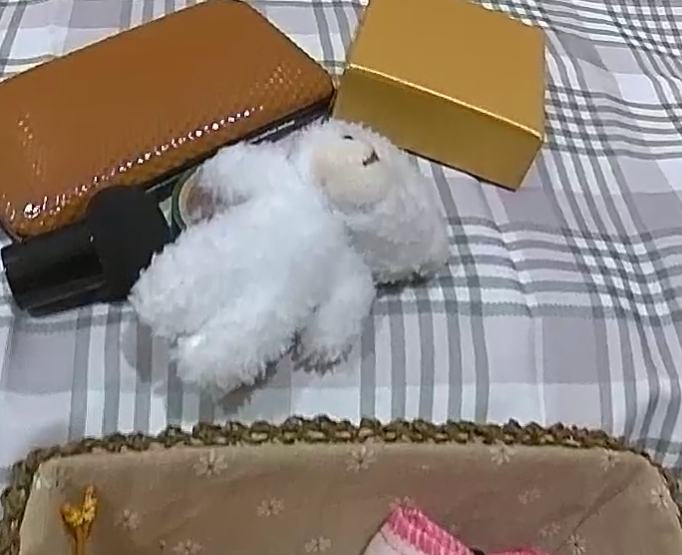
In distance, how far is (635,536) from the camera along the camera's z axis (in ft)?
0.828

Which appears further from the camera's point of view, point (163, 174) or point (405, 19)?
point (405, 19)

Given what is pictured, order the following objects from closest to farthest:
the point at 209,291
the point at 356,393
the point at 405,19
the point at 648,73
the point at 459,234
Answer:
the point at 209,291 → the point at 356,393 → the point at 459,234 → the point at 405,19 → the point at 648,73

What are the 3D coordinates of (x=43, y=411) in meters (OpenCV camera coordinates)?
(-0.093, 0.041, 0.216)

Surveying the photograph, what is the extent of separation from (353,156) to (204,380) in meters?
0.083

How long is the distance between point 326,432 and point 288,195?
0.075m

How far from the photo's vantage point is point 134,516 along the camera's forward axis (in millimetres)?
209

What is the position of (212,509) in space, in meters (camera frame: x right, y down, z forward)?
(-0.039, 0.071, 0.219)

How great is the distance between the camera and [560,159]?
33.9 centimetres

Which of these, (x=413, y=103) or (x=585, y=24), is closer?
(x=413, y=103)

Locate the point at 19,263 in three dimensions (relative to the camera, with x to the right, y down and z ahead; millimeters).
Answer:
(-104, -7, 226)

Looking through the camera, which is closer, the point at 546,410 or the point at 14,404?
the point at 14,404

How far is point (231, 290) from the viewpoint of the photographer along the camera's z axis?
0.216m

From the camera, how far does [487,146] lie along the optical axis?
0.304 metres

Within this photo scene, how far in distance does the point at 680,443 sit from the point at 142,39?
0.904 ft

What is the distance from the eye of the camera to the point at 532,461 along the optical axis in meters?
0.243

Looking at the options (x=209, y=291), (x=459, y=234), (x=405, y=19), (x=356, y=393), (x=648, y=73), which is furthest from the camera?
(x=648, y=73)

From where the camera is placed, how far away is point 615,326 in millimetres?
279

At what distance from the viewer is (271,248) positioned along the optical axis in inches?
8.84

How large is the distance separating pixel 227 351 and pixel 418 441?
68 millimetres

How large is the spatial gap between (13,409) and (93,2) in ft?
0.727

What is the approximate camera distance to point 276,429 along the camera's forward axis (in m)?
0.218
